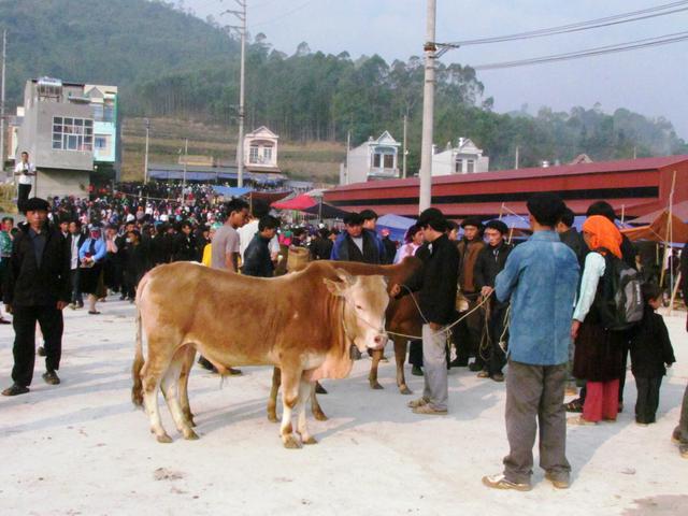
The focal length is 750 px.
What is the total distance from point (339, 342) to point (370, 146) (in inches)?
2692

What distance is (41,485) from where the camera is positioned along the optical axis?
525 cm

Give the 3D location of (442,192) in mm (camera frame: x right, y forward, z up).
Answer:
(5361, 40812, 3545)

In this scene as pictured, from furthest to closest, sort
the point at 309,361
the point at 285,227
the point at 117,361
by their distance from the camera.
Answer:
the point at 285,227 > the point at 117,361 > the point at 309,361

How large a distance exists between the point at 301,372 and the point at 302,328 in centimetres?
38

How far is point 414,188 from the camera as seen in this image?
140 ft

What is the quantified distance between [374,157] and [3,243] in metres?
62.9

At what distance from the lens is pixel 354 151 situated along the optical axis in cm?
7694

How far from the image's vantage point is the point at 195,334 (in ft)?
21.4

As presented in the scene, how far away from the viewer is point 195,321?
21.3 ft

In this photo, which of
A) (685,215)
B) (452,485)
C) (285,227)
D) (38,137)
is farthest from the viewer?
(38,137)

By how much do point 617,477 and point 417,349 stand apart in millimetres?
4283

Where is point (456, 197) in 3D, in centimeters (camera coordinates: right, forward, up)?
(598, 3988, 323)

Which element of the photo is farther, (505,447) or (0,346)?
(0,346)

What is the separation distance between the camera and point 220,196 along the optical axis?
5494cm

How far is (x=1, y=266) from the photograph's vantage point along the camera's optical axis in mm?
13656

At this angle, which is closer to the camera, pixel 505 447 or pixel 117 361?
pixel 505 447

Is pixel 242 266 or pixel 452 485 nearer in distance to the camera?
pixel 452 485

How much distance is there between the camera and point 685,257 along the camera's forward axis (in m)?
6.70

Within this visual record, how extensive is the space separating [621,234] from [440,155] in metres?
63.9

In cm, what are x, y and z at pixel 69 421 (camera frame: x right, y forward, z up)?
(-252, 686, -150)

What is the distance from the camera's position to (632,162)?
30500mm

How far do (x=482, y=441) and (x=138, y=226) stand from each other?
15.2m
